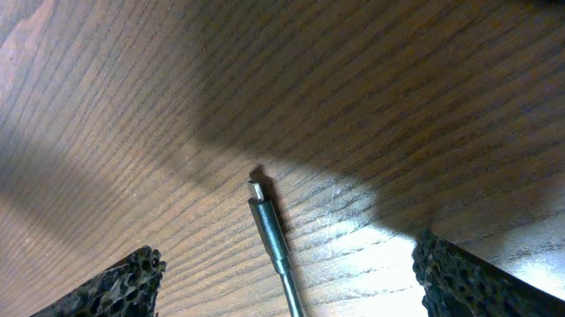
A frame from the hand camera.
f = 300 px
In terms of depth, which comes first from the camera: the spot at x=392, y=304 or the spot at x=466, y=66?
spot at x=466, y=66

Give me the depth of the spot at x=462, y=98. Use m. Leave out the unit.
0.077

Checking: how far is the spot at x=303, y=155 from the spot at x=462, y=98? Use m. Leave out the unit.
0.048

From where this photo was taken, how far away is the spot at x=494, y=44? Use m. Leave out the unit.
0.071

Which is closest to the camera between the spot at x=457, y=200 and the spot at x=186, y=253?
spot at x=457, y=200

